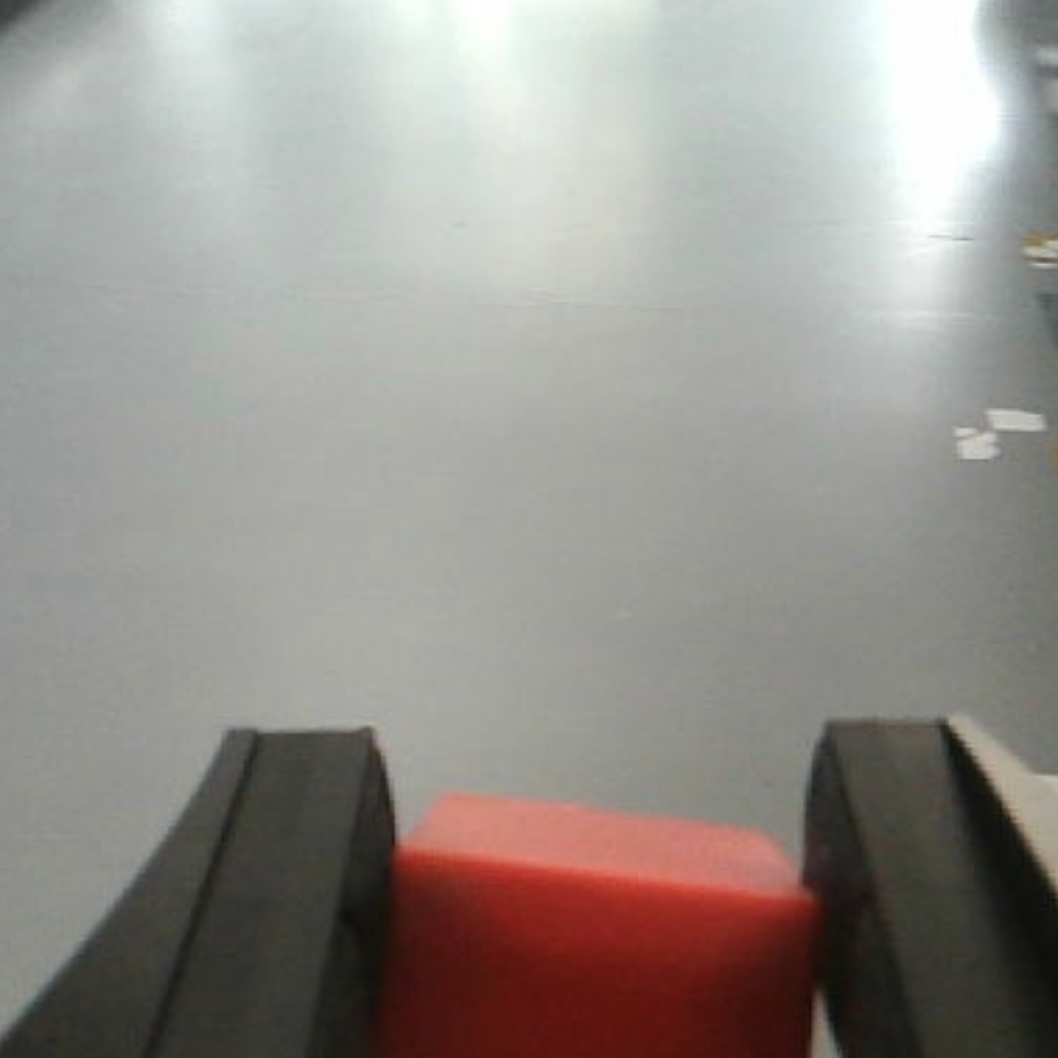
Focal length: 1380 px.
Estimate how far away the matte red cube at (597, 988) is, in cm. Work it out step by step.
True size ≈ 3.2 cm
Endpoints: (388, 974), (809, 1004)
Size in the image = sqrt((809 - 388)^2 + (1004 - 974)^2) = 422 px
Depth = focal length * true size / size in the image = 1380 * 3.2 / 422 = 10.5 cm
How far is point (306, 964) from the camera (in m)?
0.088
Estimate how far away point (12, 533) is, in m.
1.752
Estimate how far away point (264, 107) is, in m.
2.869
